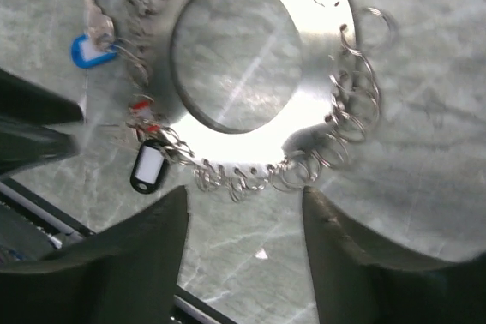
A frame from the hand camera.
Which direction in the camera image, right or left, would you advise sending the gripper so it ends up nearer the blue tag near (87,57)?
left
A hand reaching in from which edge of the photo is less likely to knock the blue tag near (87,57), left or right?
right
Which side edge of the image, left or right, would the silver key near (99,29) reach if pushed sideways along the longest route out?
right
